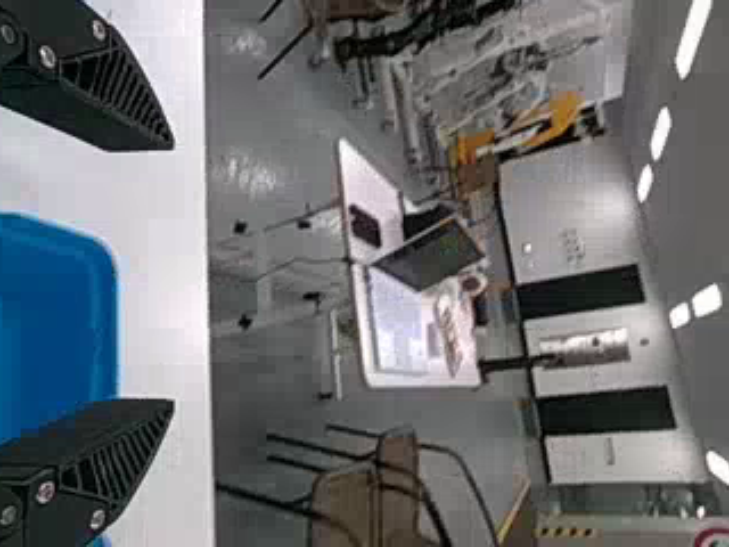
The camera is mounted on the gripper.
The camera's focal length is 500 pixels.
point (x=53, y=199) camera depth:
0.4 m.
real distance point (x=388, y=402) to point (x=308, y=238):
1.2 m.
sensor-to-point (x=74, y=327) distance:
0.3 m.
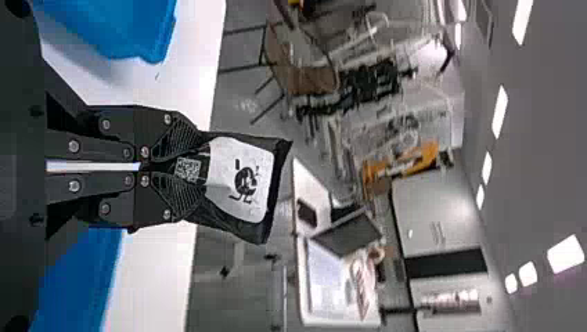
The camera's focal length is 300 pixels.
point (x=256, y=313) camera depth:
1.9 m.
real distance point (x=320, y=18) to point (x=357, y=216):
4.7 m.
sensor-to-point (x=320, y=18) distance:
5.0 m.
